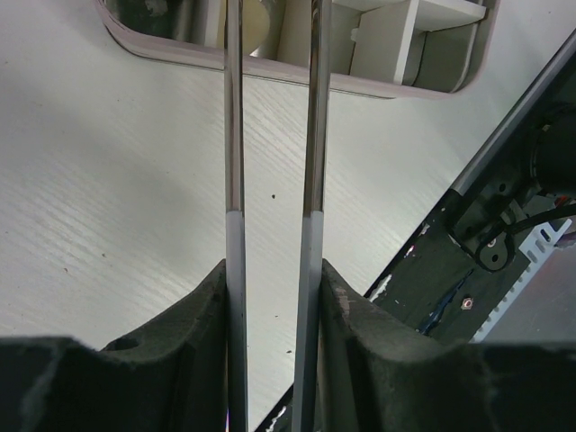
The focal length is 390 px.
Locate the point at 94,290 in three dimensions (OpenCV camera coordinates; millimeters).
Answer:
(-109, 41, 214)

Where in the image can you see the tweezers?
(314, 135)

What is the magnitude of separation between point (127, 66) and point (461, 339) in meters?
0.317

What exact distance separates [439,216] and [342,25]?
0.492ft

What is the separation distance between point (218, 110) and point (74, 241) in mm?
104

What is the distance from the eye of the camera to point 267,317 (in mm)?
259

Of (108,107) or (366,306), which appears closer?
(366,306)

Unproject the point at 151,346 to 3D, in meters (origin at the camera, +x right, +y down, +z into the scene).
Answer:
(-0.025, 0.024, 0.071)

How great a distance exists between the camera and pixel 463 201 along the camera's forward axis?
0.286 meters

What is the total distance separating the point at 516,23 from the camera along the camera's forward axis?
0.267m

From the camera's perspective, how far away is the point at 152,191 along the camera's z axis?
0.211 m

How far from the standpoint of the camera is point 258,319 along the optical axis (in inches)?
10.09

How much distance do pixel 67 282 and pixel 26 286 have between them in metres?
0.019

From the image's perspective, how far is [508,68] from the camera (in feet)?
0.902

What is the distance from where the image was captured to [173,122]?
0.206 m

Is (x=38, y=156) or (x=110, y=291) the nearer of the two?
(x=38, y=156)

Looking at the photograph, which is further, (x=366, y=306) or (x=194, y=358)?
(x=366, y=306)

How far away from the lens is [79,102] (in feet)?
0.616
